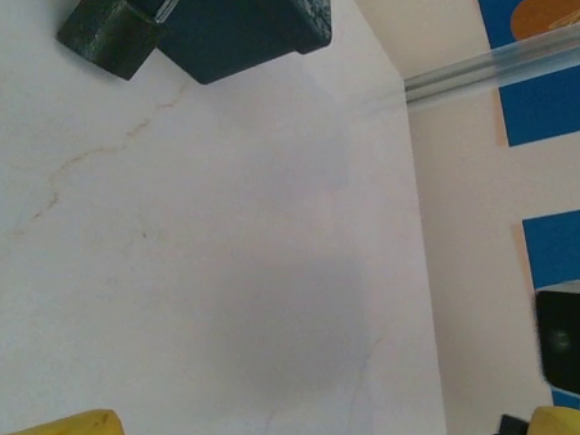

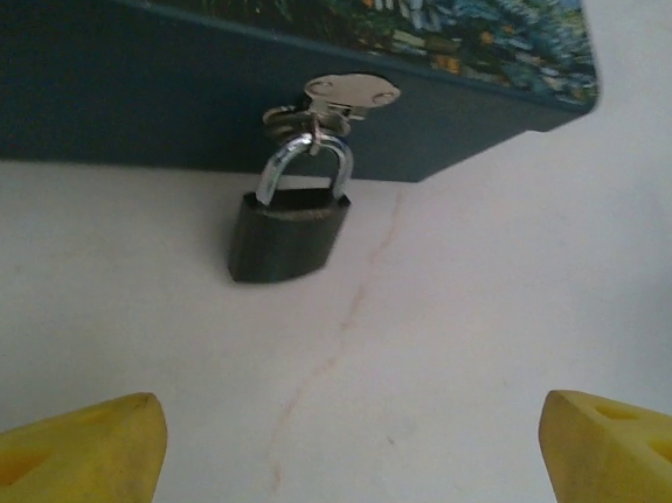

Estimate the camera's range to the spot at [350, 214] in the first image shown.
roughly 44.4 cm
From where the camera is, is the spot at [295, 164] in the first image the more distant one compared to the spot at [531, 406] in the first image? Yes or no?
no
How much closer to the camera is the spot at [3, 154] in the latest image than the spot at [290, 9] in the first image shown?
11.2 cm
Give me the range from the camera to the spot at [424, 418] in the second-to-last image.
roughly 52.4 cm
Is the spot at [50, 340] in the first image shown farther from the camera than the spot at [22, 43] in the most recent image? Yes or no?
yes
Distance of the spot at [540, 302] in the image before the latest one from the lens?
roughly 19.6 cm
